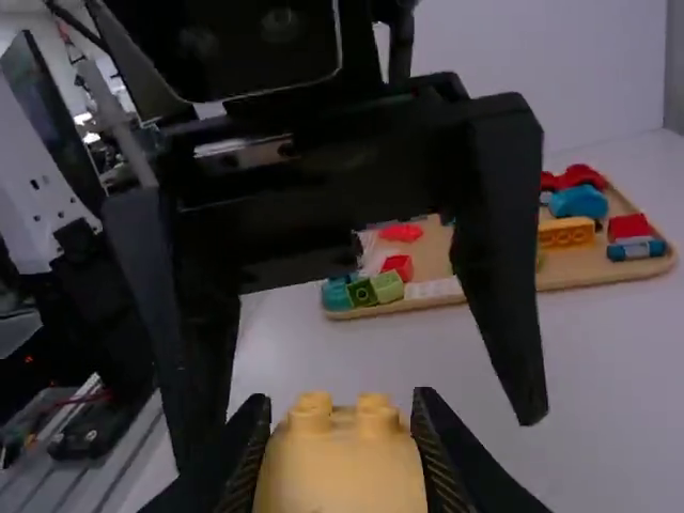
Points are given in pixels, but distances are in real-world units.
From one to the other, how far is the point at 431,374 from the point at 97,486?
0.984ft

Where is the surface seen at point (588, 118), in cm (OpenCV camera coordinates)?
(41.0, -24.0, 69.4)

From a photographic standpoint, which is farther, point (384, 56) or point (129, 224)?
point (384, 56)

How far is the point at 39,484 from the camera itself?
14.72 inches

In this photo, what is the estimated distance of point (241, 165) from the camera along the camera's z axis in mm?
134

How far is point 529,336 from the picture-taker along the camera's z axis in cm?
10.4

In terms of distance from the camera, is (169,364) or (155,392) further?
(155,392)

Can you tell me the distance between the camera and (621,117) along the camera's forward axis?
68.6 cm

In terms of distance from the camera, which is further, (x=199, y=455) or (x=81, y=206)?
(x=81, y=206)

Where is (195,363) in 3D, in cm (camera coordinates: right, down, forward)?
(-3.9, 2.7, 11.0)

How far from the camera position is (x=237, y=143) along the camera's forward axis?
13.3 cm

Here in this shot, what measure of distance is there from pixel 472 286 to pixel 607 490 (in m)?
0.211

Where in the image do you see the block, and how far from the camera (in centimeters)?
[340,465], 8.2 centimeters

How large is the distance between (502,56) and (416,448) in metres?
0.728

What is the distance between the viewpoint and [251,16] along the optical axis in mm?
83

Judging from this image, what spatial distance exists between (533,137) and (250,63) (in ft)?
0.251

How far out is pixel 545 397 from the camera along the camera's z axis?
0.102 metres

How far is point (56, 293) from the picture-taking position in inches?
13.98
